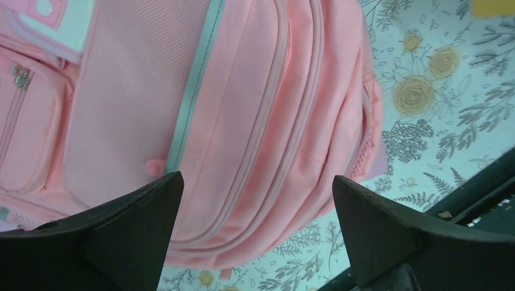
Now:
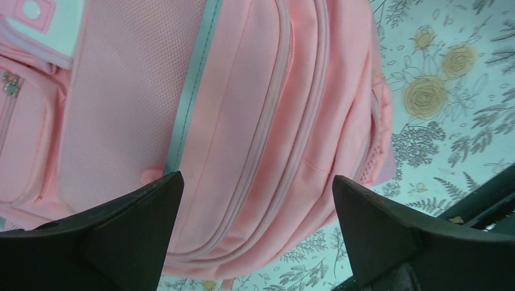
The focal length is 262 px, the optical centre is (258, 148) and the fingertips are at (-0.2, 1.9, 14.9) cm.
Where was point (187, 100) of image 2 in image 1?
[188, 102]
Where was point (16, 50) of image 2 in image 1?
[27, 45]
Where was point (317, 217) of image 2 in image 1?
[313, 206]
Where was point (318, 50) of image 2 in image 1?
[313, 47]
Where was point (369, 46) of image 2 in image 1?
[360, 45]
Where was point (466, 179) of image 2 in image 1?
[453, 174]
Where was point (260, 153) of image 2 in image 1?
[258, 144]
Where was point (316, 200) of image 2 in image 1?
[311, 190]
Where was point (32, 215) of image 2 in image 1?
[36, 206]
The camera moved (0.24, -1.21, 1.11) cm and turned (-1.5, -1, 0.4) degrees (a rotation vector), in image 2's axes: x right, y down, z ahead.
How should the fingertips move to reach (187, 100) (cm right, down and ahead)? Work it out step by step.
Same point in image 1: (188, 102)
Lens distortion: small
With the camera's turn undone = (188, 102) rotated by (1.5, 1, -0.4) degrees = (192, 96)
Disparity in x = 192 - 187 = 5 px, too small to triangulate
Depth by eye ≈ 18.1 cm
Right of the camera = (x - centre x) · depth / focal length = (187 - 258) · 18.1 / 262 = -4.9 cm
Down from the camera = (y - centre y) · depth / focal length = (100 - 148) · 18.1 / 262 = -3.3 cm
From the fingertips = (right, down, depth) - fingertips = (-4.9, -3.3, 18.1) - (-0.2, 1.9, 14.9) = (-4.7, -5.2, 3.2) cm
Would closing now pinch that exact spot? no
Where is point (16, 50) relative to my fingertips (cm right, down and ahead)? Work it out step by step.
Same point in image 1: (27, 45)
Lens distortion: small
With the camera's turn undone = (27, 45) rotated by (1.5, 1, -0.4) degrees = (32, 40)
Disparity in x = 32 - 16 = 16 px
Pixels from centre = 32 - 258 = -226 px
Depth = (focal length · move right - pixels from centre · move ahead) / disparity = (262 · 0.24 - (-226) · 1.11) / 16 = (62.88 - (-250.86)) / 16 = 313.74 / 16 = 19.6 cm
Right of the camera ≈ -18.4 cm
Down from the camera ≈ -7.4 cm
From the fingertips = (right, down, depth) - fingertips = (-18.4, -7.4, 19.6) - (-0.2, 1.9, 14.9) = (-18.2, -9.3, 4.7) cm
Would closing now pinch that exact spot? no
